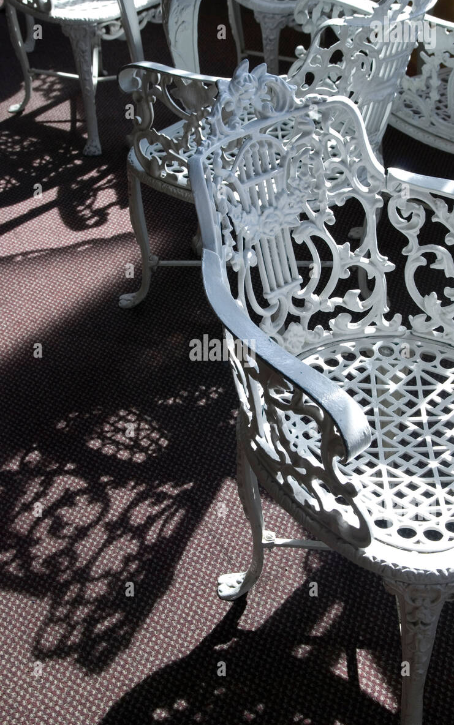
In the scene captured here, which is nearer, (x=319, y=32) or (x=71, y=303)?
(x=319, y=32)

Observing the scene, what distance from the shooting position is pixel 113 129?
145 inches

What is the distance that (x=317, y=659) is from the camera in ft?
5.86

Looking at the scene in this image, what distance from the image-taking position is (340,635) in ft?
5.99

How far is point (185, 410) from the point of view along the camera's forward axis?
238 cm

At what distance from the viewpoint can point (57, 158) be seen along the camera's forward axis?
11.6 ft

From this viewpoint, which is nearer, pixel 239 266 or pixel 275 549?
pixel 239 266

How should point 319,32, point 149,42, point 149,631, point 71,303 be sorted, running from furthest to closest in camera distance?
point 149,42 → point 71,303 → point 319,32 → point 149,631

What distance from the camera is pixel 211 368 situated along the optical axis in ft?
8.23

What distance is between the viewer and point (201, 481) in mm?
2178

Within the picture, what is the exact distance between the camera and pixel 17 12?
15.0ft

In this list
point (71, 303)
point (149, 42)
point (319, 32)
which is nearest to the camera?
point (319, 32)

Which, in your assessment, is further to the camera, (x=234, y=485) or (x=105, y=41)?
(x=105, y=41)

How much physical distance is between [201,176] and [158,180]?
37.6 inches

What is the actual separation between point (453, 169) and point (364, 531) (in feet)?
7.58

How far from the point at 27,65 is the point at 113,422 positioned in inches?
79.0

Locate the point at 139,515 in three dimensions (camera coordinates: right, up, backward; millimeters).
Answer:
(-214, -377, -2093)

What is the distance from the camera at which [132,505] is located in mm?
2121

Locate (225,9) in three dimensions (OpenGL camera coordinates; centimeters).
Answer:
(-1, 190, -464)

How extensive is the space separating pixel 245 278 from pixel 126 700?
89 centimetres

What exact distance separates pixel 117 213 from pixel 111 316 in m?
0.64

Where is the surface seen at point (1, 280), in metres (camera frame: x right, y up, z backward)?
(-0.77, 0.28, -2.93)

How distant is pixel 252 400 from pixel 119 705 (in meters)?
0.74
